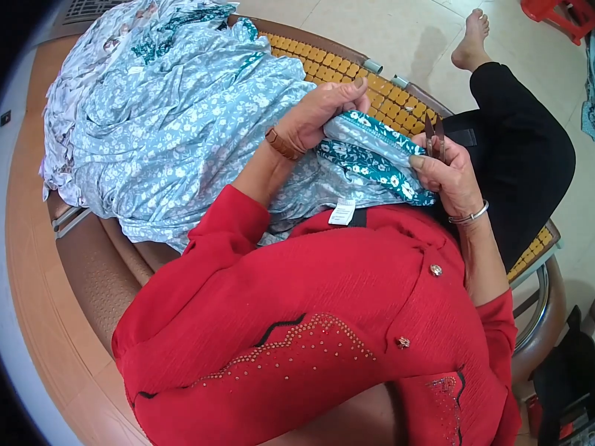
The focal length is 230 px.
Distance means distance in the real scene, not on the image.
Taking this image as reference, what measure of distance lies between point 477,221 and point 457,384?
0.606 ft

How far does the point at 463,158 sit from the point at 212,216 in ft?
1.032

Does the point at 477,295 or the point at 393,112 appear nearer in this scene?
the point at 477,295

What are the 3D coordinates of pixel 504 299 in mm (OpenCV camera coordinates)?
(275, 104, 198)

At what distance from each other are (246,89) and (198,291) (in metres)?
0.274

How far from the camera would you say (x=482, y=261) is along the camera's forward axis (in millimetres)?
214

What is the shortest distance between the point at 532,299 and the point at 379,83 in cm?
65.7

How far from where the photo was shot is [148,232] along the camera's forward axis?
321 millimetres

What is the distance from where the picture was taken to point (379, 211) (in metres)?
0.275

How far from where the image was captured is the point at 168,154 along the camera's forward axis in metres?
0.287

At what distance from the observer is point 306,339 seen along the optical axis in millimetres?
118

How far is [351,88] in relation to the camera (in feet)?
0.680

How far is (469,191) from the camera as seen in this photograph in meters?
0.192

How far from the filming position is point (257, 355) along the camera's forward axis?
109 millimetres

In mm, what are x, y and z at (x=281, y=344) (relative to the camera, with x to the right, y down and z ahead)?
(-11, 69, 117)

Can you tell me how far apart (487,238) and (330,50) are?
437 mm

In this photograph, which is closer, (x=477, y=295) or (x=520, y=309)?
(x=477, y=295)

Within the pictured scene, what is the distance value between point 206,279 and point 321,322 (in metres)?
0.090

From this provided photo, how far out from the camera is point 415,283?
0.493 ft

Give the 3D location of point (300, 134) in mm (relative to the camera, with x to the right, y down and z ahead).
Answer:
(2, -100, 247)
